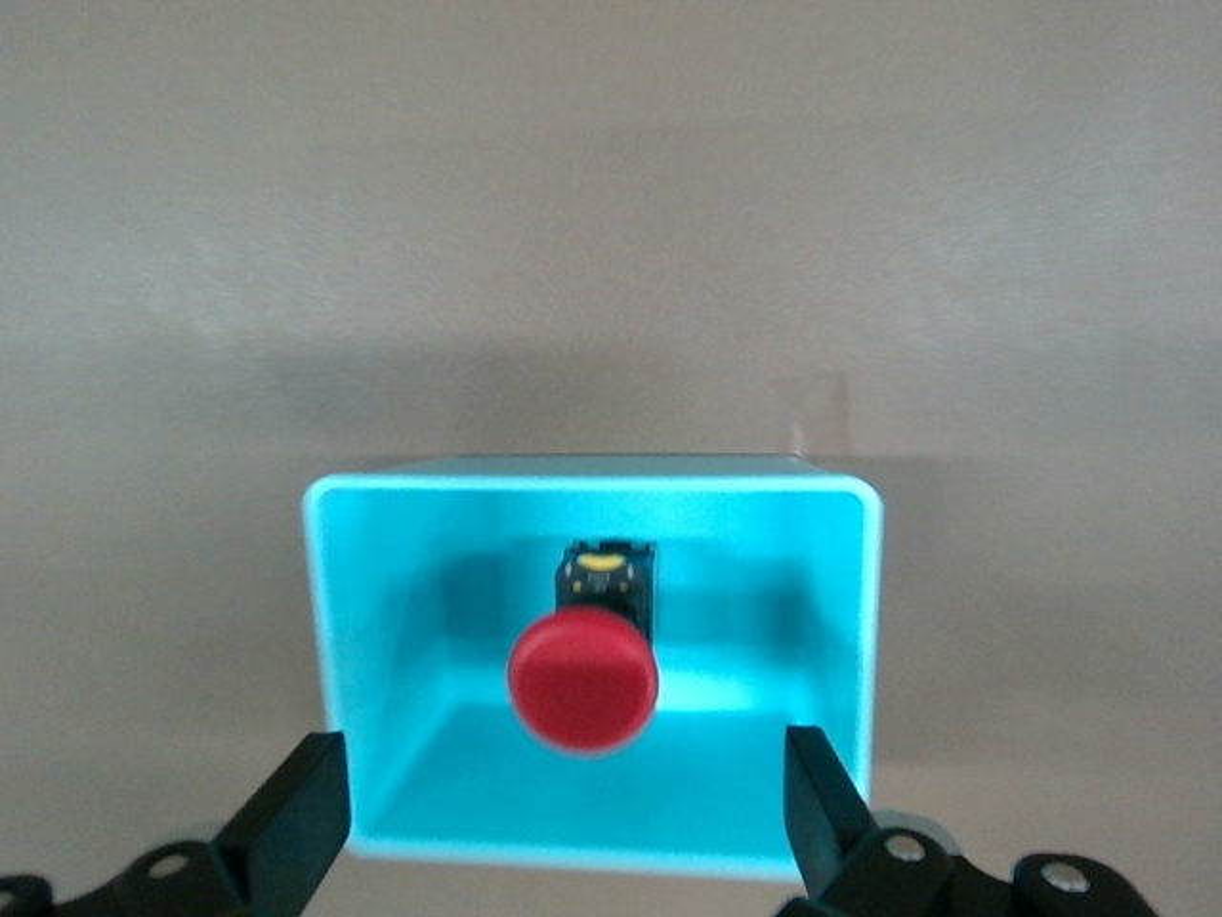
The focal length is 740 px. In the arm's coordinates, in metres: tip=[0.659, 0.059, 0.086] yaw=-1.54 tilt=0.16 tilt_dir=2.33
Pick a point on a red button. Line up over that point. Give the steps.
Red button: at (583, 679)
Going straight down, the gripper lands at: (583, 704)
Gap right in the picture ≈ 0.000 m
Gap up in the picture ≈ 0.007 m
Picture right, in the arm's axes = (cos(yaw), sin(yaw)) = (cos(-1.54), sin(-1.54)) = (0.031, -1.000)
Picture up, in the arm's axes = (-sin(yaw), cos(yaw)) = (1.000, 0.031)
Move = gap right × picture right + gap up × picture up = 0.000 × (0.031, -1.000) + 0.007 × (1.000, 0.031) = (0.007, 0.000) m
Target = tip + move = (0.659, 0.059) + (0.007, 0.000) = (0.666, 0.059) m
Distance to move = √(0.007² + 0.000²) = 0.007 m
Lined up already (within 0.02 m)? 0.007 < 0.02, so yes
